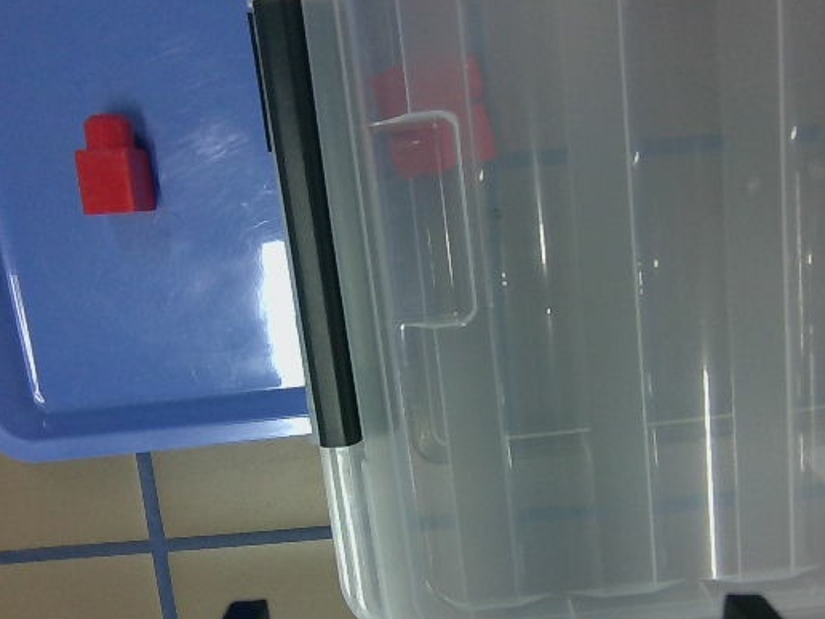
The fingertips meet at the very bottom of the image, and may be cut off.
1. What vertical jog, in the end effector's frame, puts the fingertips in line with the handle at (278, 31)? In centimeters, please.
It's 16 centimeters up.
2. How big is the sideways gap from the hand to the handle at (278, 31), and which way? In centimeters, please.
Looks like 7 centimeters left.
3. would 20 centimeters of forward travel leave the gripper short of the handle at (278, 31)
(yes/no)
No.
